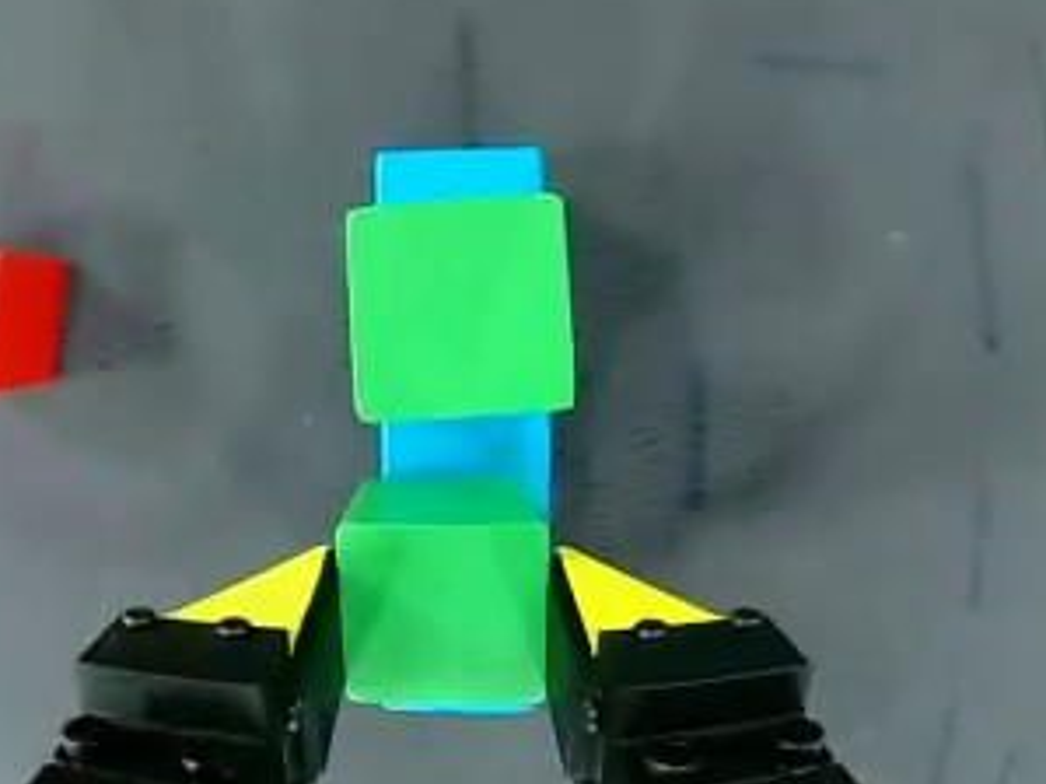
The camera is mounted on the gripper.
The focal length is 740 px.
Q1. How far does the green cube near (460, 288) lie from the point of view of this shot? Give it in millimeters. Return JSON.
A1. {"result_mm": 98}

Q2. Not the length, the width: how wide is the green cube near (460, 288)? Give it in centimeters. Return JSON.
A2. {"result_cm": 2.9}

